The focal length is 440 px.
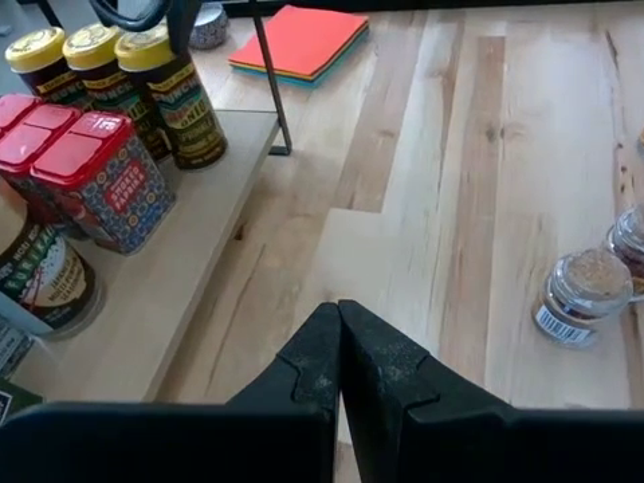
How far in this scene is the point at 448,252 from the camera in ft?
1.100

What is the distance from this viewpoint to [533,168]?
0.372 metres

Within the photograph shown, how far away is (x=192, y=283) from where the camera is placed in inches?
11.63

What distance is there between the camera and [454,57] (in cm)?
48.0

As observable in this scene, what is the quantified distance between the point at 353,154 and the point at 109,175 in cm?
21.9

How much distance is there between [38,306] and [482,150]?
0.362m

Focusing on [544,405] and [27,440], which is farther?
[544,405]

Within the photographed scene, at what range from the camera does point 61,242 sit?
25.7 cm

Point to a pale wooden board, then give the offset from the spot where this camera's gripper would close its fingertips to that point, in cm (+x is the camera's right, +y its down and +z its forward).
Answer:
(176, 262), offset (-10.8, -0.5, 19.9)

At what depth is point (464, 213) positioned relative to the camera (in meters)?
0.355

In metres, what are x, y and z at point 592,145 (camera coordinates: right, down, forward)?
(0.226, -0.080, 0.378)

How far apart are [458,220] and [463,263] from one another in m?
0.040

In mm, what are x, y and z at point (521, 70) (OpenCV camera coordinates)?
(199, -172, 449)

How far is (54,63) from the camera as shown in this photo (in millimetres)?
312

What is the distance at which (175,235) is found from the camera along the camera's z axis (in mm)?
324

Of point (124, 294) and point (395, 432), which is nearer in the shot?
point (395, 432)

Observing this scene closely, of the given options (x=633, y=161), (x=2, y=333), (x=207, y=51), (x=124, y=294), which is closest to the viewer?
(x=2, y=333)

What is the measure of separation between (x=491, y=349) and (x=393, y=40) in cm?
38.1
